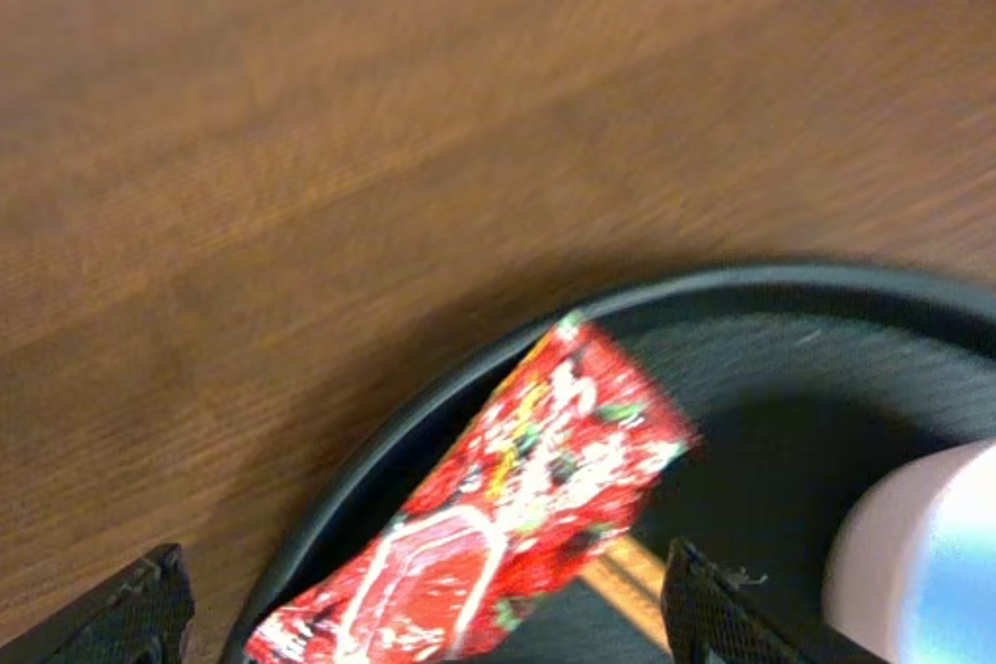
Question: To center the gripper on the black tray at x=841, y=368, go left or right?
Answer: Right

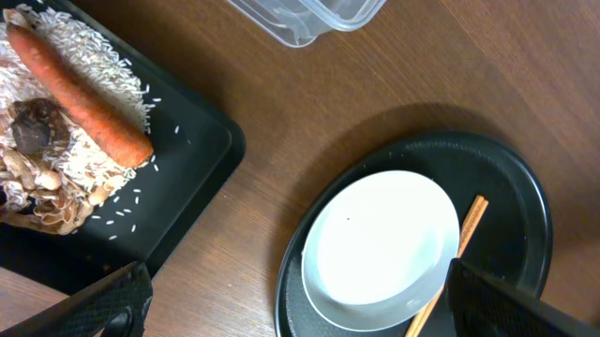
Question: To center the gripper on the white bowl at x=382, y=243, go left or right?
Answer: Right

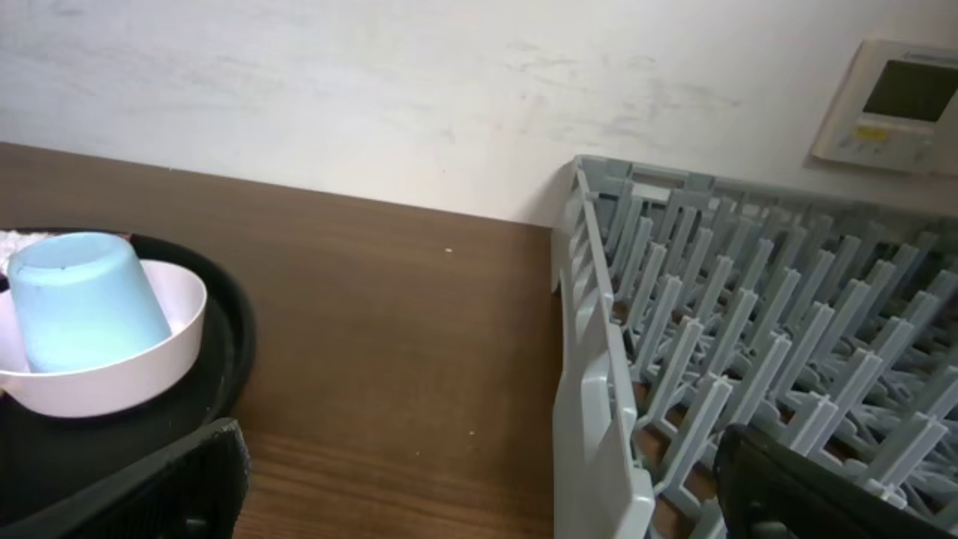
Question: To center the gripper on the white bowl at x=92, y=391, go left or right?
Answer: Left

